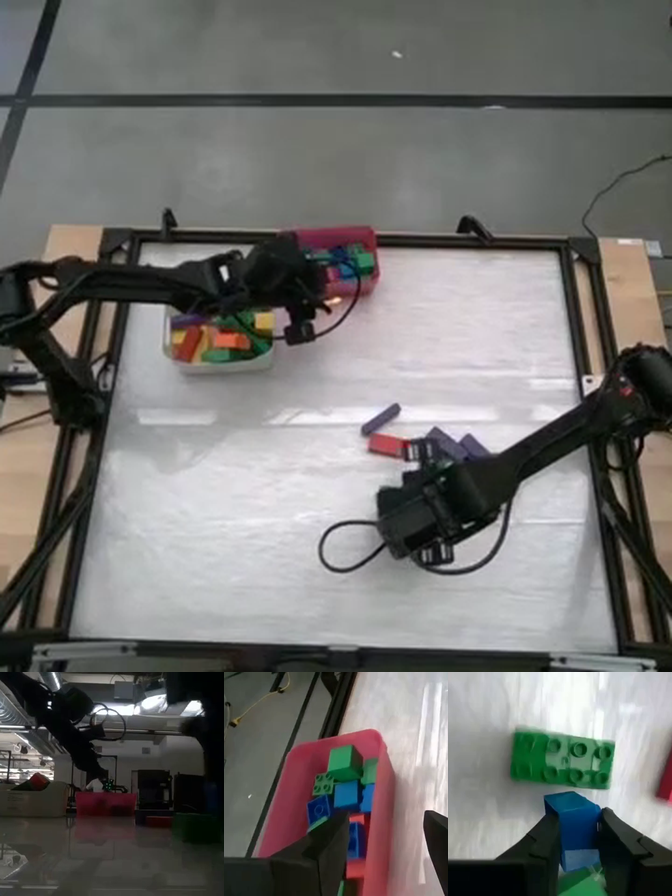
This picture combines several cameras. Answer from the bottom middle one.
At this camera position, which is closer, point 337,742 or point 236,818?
point 337,742

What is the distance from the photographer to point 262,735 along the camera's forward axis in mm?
2199

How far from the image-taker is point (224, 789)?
2158 millimetres

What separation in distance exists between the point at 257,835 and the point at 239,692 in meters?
2.33

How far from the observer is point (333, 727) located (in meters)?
0.33

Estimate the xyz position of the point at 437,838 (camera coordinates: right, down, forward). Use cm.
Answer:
(4.3, 2.4, 8.1)

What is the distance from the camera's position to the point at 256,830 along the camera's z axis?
1.66 m

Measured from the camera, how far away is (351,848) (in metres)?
0.19

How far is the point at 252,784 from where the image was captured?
6.340 ft

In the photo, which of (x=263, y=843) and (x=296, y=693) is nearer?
(x=263, y=843)

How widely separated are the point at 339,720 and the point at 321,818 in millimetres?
177

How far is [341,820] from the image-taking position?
91 mm

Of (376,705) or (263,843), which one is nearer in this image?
(263,843)

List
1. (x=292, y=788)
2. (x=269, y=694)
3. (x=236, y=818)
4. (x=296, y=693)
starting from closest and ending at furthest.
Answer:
(x=292, y=788) → (x=236, y=818) → (x=296, y=693) → (x=269, y=694)

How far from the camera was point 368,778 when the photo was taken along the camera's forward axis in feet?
0.75

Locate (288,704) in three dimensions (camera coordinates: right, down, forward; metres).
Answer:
(-0.490, -0.838, 2.195)

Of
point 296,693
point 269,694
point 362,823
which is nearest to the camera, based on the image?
point 362,823

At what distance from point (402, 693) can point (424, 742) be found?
10.0 cm

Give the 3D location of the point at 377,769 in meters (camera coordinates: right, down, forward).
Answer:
(0.039, -0.013, 0.184)

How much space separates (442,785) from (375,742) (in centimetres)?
8.8

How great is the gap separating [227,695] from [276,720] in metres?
1.56

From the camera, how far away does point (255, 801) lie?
181.6 centimetres

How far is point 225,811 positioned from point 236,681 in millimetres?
2248
